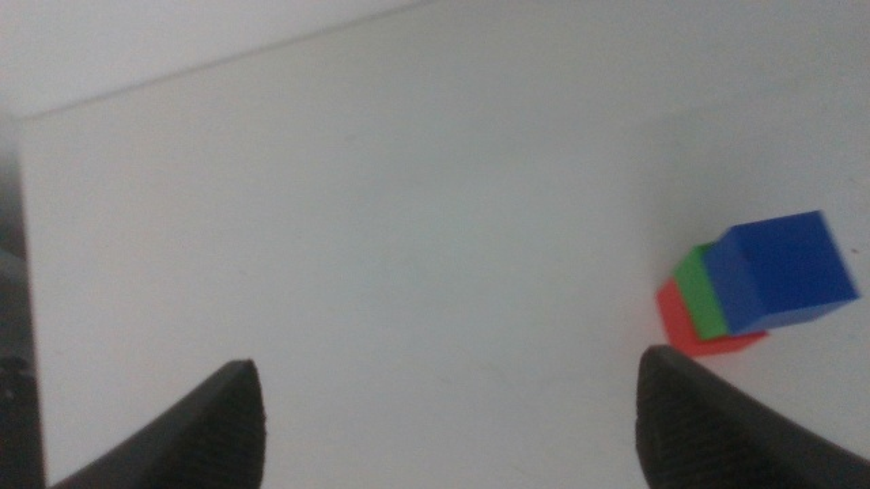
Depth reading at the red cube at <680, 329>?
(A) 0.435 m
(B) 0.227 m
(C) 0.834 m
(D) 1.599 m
(A) 0.435 m
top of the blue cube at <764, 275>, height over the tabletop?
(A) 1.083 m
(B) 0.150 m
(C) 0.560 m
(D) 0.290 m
(B) 0.150 m
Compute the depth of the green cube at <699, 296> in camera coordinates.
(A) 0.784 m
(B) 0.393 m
(B) 0.393 m
